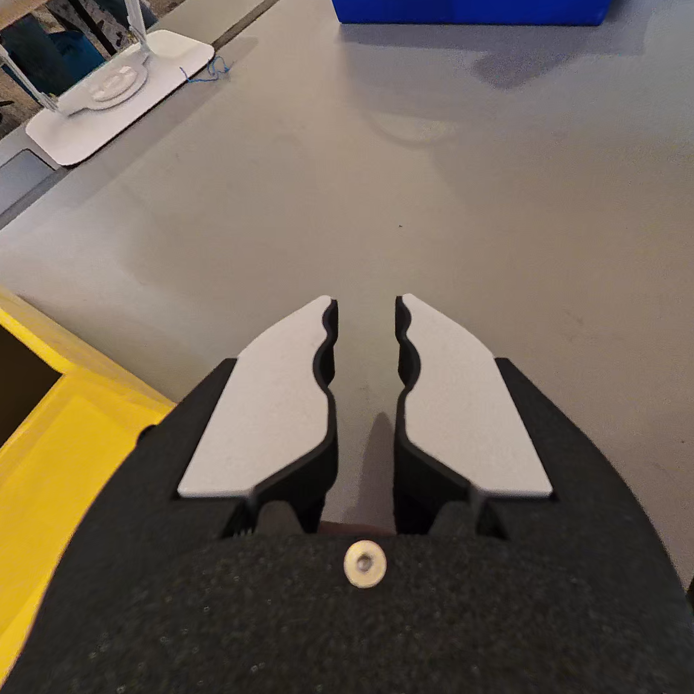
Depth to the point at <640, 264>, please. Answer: 7.2 in
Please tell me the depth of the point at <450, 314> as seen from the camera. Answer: 8.0 in
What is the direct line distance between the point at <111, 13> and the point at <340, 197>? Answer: 90.1 in
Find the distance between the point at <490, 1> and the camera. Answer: 10.9 in
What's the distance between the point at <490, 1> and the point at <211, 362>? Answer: 15.3 in
